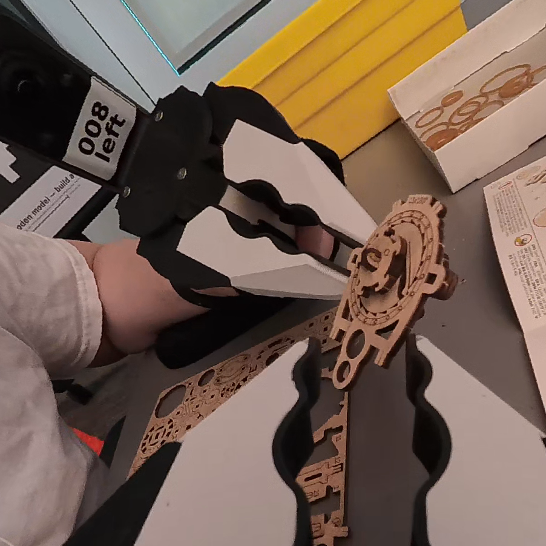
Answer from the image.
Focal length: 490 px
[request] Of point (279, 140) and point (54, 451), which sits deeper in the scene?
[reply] Of the two, point (279, 140) and point (54, 451), the farther is point (54, 451).
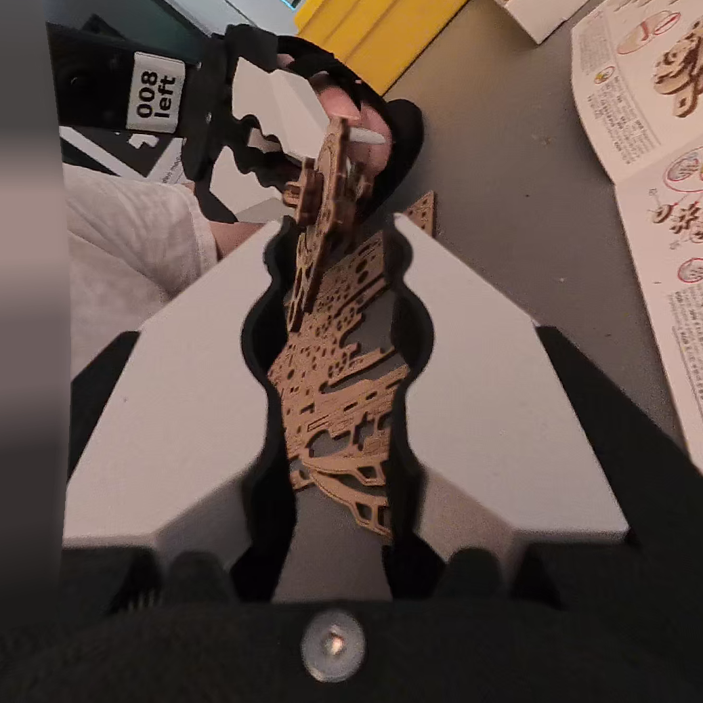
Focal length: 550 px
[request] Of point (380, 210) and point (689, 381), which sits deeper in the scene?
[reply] Of the two, point (380, 210) and point (689, 381), the farther is point (380, 210).
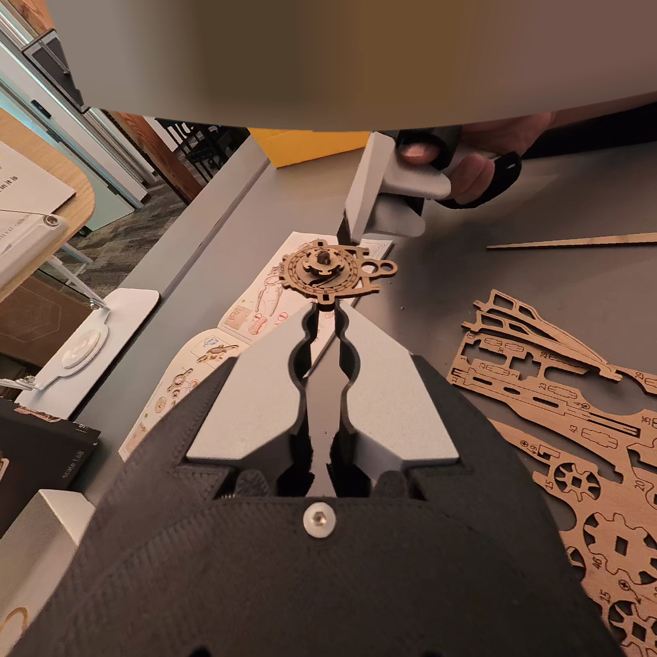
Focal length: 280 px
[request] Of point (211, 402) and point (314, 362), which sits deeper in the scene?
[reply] Of the two, point (211, 402) and point (314, 362), the farther is point (314, 362).
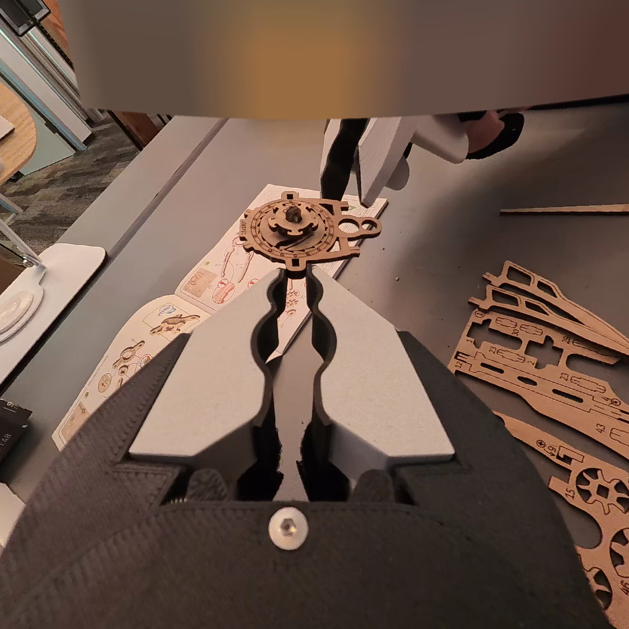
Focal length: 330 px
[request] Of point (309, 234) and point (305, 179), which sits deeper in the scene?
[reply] Of the two, point (309, 234) and point (305, 179), the farther is point (305, 179).
